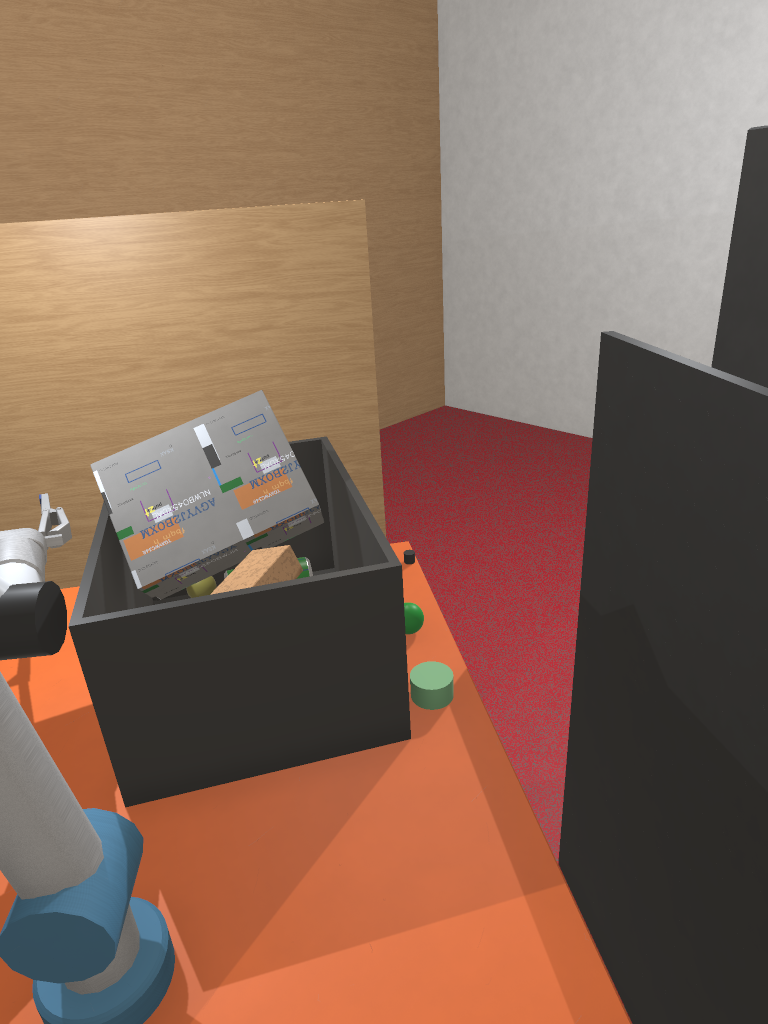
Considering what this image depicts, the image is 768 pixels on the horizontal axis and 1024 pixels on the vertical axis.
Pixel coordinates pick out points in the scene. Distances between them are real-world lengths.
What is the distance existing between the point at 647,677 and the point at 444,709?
17.74 inches

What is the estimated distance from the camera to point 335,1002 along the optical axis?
503 mm

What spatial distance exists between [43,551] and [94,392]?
0.600 metres

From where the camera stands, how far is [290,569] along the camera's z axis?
725mm

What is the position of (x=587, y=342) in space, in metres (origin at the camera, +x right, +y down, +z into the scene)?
(1.204, -1.003, 3.992)

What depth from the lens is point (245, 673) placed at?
25.54 inches

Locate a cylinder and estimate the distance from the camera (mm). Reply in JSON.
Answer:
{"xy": [431, 685], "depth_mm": 772}

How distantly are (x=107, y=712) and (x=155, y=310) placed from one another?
32.43 inches

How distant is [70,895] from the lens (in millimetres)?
441

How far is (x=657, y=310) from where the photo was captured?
3634 mm

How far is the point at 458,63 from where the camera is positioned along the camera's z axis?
3.973m

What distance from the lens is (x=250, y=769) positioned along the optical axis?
2.292 feet

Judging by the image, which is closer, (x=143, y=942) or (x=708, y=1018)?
(x=143, y=942)

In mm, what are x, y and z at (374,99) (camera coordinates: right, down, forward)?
(-54, -2332, 3814)

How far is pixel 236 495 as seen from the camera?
2.597 feet

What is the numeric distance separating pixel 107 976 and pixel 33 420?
1.032m

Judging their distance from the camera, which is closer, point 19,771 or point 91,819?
point 19,771

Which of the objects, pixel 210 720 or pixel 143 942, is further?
pixel 210 720
